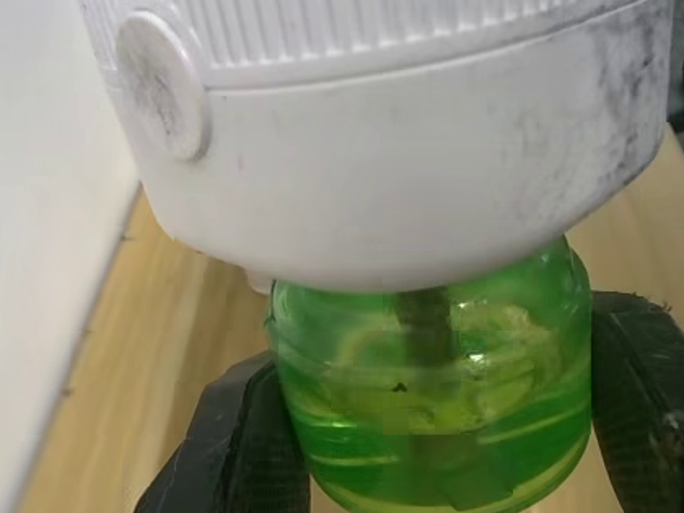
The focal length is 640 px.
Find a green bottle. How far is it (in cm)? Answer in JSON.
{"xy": [438, 401], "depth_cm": 7.4}
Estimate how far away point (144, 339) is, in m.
0.291
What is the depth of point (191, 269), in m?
0.320
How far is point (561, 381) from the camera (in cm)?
7.7
